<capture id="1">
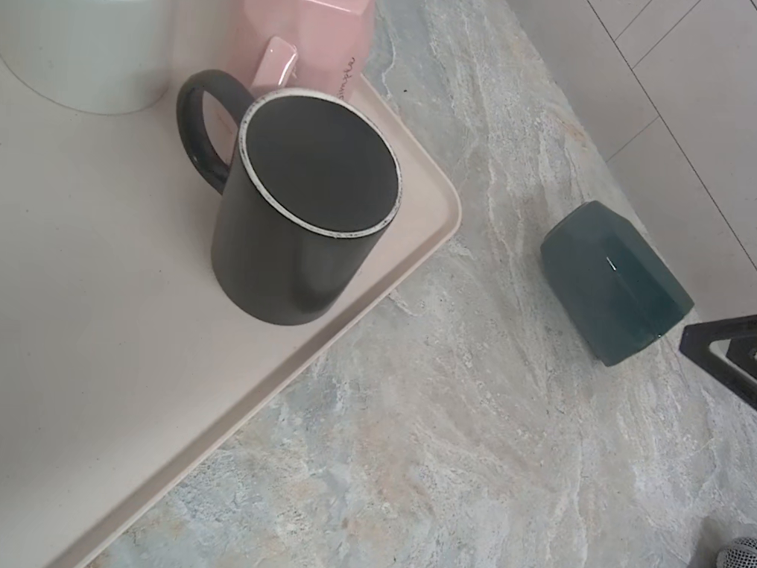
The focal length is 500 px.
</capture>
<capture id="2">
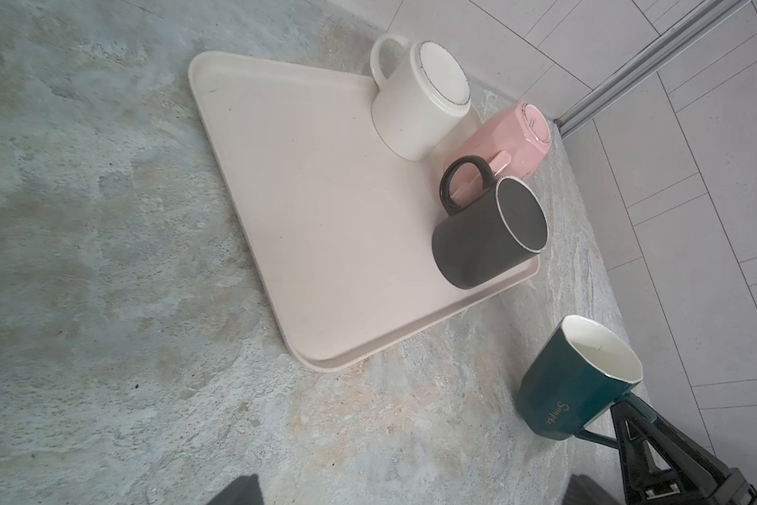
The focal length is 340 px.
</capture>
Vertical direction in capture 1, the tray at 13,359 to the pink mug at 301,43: up.
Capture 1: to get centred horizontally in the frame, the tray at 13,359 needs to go right.
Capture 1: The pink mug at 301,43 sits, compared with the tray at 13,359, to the right in the photo.
